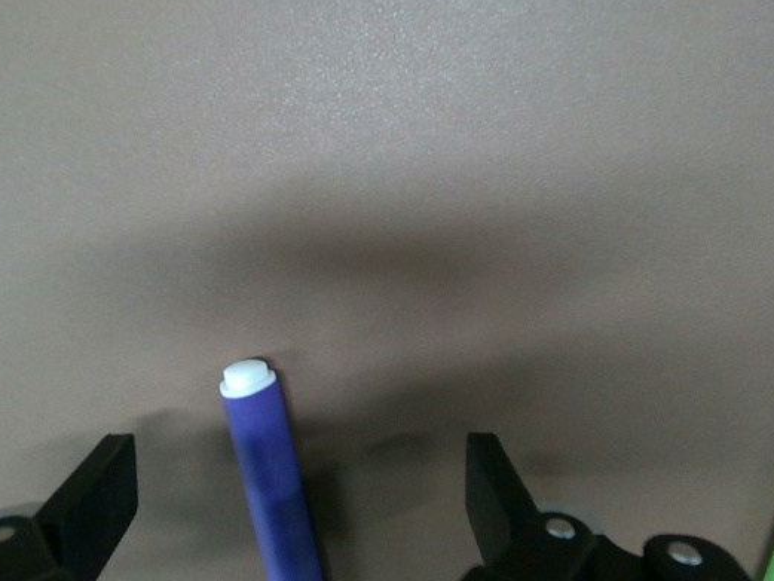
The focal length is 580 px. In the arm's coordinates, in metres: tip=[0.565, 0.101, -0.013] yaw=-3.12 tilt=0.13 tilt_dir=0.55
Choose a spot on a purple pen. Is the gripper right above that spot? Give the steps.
Purple pen: pixel (269, 474)
Where the gripper would land: (301, 448)
Offset right in the picture: about -0.007 m
Offset up in the picture: about -0.001 m
Picture right, in the arm's axes = (cos(yaw), sin(yaw)) = (cos(-3.12), sin(-3.12)) = (-1.000, -0.022)
Picture up, in the arm's axes = (-sin(yaw), cos(yaw)) = (0.022, -1.000)
Move = offset right * picture right + offset up * picture up = -0.007 * (-1.000, -0.022) + (-0.001) * (0.022, -1.000) = (0.007, 0.001) m
Goal = tip + move = (0.565, 0.101) + (0.007, 0.001) = (0.572, 0.102) m
Length of the move = sqrt(0.007^2 + 0.001^2) = 0.007 m
Lined up (within 0.02 m)? 0.007 < 0.02, so yes
